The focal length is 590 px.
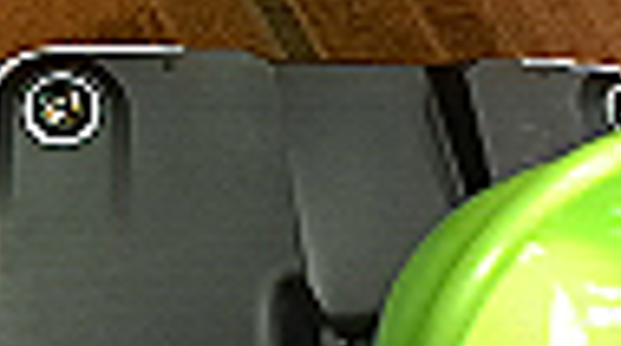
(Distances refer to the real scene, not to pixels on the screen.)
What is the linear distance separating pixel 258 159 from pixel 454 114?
211 millimetres

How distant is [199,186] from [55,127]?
4.58 inches

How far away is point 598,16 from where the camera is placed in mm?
1059

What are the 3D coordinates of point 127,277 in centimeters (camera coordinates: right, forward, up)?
(-13.3, 42.5, -7.6)

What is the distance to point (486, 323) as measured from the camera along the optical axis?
15.1cm

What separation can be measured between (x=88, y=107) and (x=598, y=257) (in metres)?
0.383

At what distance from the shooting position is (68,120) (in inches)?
17.05

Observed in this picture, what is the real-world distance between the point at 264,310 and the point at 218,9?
469 millimetres

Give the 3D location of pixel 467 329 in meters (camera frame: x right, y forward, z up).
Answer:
(0.036, 0.144, -0.037)

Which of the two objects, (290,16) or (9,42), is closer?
(9,42)

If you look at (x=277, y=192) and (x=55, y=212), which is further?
(x=277, y=192)

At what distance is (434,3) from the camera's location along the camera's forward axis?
0.924 meters

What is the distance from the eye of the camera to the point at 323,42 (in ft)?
2.740

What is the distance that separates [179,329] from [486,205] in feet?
1.081

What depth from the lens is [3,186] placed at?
1.346ft

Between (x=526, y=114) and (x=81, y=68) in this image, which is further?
(x=526, y=114)

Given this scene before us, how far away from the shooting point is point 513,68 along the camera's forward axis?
23.95 inches

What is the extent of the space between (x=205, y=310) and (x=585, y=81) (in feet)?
1.495

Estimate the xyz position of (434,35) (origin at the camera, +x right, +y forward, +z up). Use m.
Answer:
(0.188, 0.914, 0.211)

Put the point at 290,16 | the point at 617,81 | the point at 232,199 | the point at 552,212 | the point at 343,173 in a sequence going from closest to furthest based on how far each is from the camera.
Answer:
the point at 552,212
the point at 232,199
the point at 343,173
the point at 617,81
the point at 290,16

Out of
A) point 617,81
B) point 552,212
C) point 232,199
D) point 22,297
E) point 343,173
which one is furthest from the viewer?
point 617,81

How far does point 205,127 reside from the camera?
47.6 centimetres

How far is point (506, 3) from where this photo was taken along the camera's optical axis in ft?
3.224
